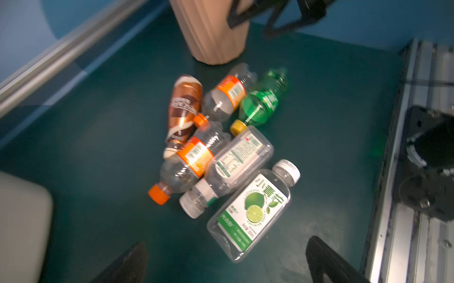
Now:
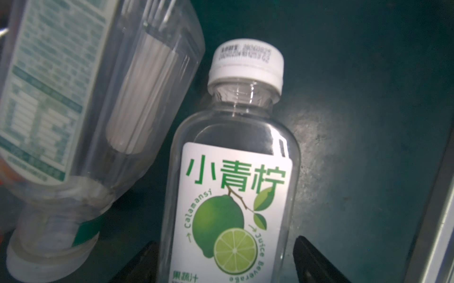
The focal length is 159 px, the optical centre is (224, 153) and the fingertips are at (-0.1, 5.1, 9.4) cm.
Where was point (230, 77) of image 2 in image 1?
[281, 167]
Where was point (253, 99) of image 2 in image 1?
[285, 178]
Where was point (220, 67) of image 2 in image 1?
[279, 163]
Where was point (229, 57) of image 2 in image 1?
[283, 163]
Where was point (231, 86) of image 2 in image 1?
[280, 169]
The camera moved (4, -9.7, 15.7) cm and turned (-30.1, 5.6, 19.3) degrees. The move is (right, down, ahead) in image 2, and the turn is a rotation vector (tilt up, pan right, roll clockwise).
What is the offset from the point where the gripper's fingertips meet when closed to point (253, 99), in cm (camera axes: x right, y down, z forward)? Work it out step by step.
Same point in image 1: (285, 178)
Lens distortion: small, but non-square pixels can throw off triangulation
Depth ~ 7.7 cm
Right of the camera ~ 1.4 cm
Down from the camera ~ -2.4 cm
From the fingertips = (right, down, depth) - fingertips = (1.4, -2.4, 7.7) - (-0.1, 5.1, 9.4) = (1.5, -7.5, -1.7) cm
Is that point where the fingertips would close? no
